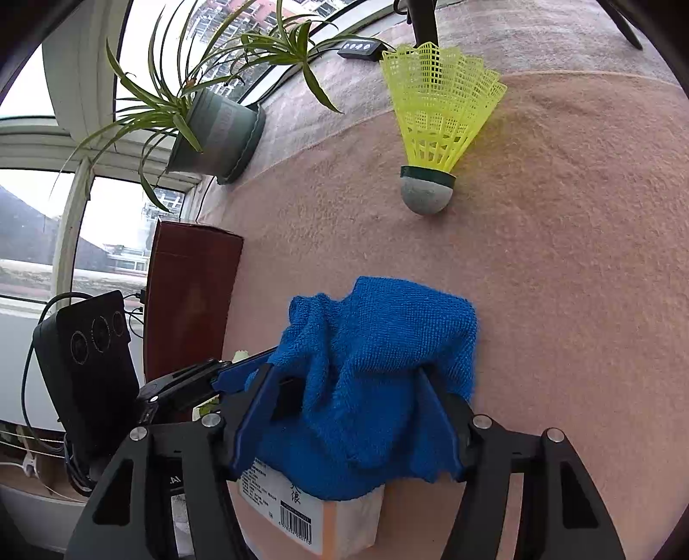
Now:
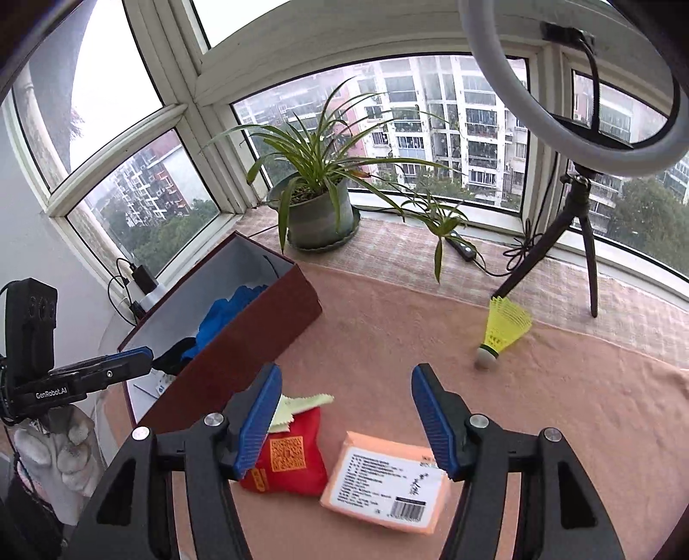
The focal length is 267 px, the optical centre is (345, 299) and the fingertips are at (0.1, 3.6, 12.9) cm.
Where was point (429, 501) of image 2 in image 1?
[314, 520]
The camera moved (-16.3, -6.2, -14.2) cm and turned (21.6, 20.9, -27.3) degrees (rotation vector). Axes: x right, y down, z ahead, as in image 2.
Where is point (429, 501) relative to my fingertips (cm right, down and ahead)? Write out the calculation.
Match in image 1: (314, 520)
Lens distortion: too large to triangulate
Depth by eye ≈ 17.5 cm
Right of the camera ≈ 7.3 cm
Down from the camera ≈ 17.8 cm
Offset = (right, down, depth) − fingertips = (7.3, 17.8, 17.5) − (0.1, 3.6, 12.9) = (7.2, 14.2, 4.6) cm
Between the fingers? no
